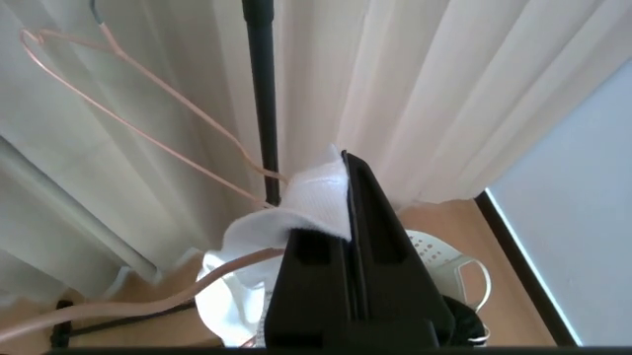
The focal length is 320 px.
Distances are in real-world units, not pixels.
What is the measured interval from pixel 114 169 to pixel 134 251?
1.496 ft

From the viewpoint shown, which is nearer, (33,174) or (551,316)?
(33,174)

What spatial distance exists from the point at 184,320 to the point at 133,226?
428 millimetres

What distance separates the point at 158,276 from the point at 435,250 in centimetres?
103.1

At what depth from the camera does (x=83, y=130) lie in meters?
0.628

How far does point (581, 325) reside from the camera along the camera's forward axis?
106.5 centimetres

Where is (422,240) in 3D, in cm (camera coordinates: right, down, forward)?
(37.1, 21.4, 108.5)

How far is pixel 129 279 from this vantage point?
1.195 m

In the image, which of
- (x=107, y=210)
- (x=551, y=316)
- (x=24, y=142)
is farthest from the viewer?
(x=551, y=316)

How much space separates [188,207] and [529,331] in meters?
1.372

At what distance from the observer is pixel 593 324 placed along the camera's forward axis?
3.333 ft

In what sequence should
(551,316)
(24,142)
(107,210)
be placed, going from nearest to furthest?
(24,142) < (107,210) < (551,316)

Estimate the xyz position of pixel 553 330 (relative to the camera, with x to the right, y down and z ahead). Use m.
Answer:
(0.913, 0.584, 1.186)

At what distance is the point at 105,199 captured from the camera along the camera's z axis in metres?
0.806

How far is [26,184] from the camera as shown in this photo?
65.0 centimetres

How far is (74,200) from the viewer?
2.473ft

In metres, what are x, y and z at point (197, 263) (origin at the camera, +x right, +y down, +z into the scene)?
(-0.464, 0.343, 1.259)

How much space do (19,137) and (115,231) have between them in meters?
0.425

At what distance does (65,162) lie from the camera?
661 millimetres

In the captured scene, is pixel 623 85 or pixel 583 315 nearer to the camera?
pixel 623 85

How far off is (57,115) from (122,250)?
570 mm

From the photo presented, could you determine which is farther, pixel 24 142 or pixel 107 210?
pixel 107 210

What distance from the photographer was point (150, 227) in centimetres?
100.5
